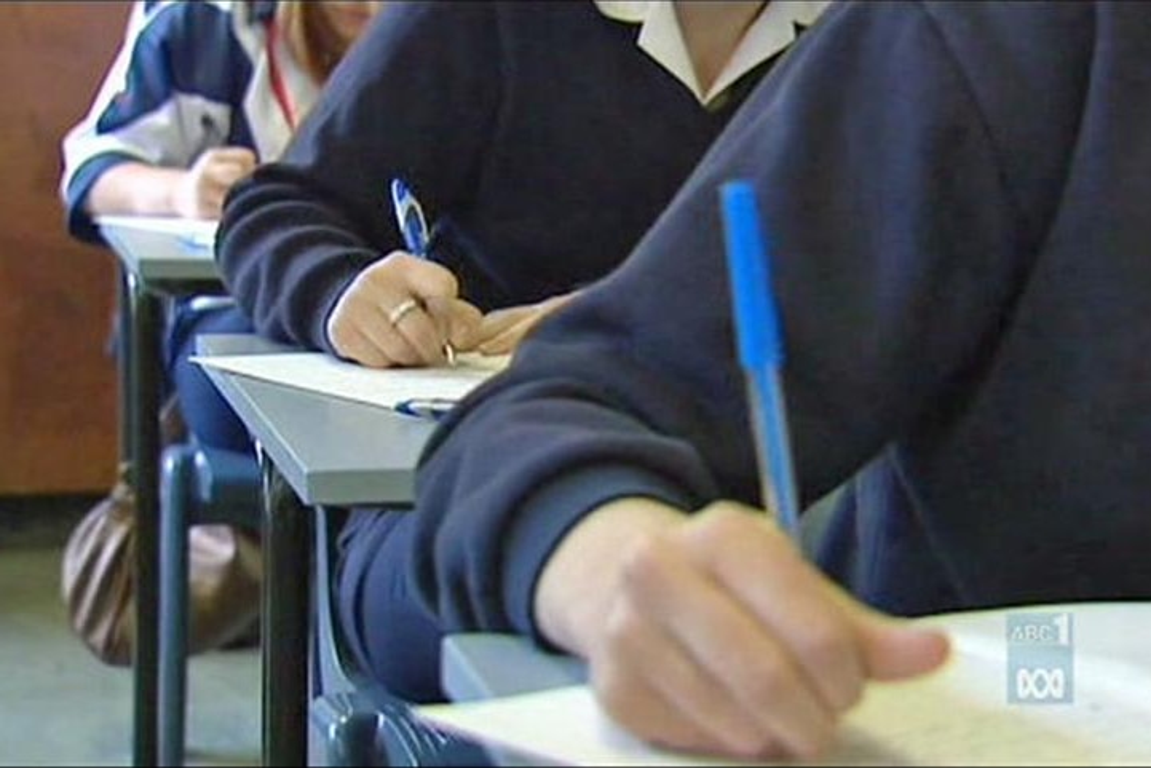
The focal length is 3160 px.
farther object (the blue ballpoint pen seen at (762,350) | the writing paper on desk seen at (361,377)) = The writing paper on desk.
spatial distance the writing paper on desk seen at (361,377) to the blue ballpoint pen seen at (762,350) = 0.68 metres.
the red lanyard seen at (278,77) camera distance = 2.82 metres.
the red lanyard seen at (278,77) to the spot at pixel (1006,278) straight line = 1.53 metres.
3D distance between the spot at pixel (1038,502) and the spot at pixel (872,253) = 0.15 metres.
estimated depth of the spot at pixel (944,570) = 1.43 metres.
measured depth of the spot at pixel (1038,502) = 1.40 metres.
the spot at pixel (1006,278) z distance from camera = 1.37 metres.
